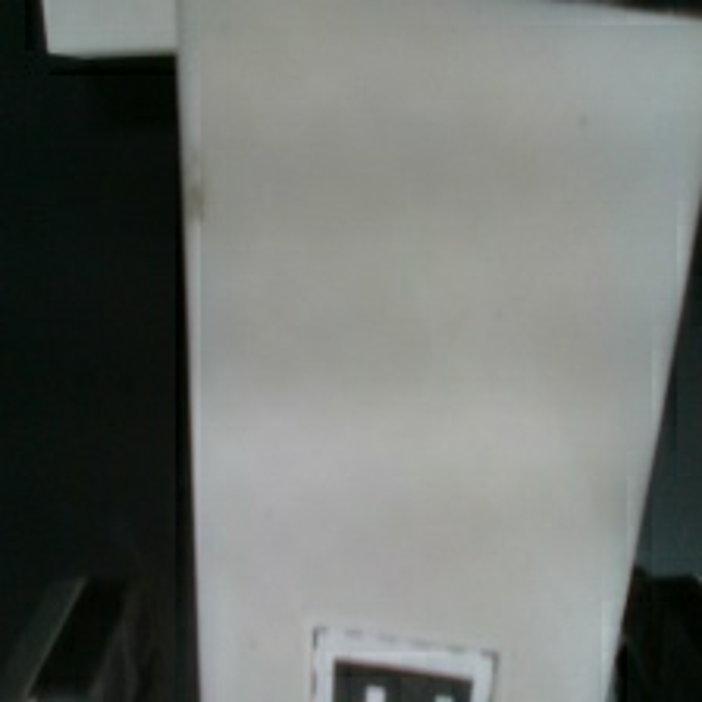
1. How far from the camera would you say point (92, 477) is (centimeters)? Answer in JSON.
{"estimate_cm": 24.8}
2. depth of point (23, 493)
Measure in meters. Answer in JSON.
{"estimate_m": 0.248}
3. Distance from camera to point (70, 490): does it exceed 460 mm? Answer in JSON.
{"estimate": false}
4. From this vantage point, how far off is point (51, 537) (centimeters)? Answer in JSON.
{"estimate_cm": 25.2}
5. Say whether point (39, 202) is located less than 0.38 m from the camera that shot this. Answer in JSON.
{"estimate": true}
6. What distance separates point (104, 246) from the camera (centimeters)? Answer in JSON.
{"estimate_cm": 23.1}
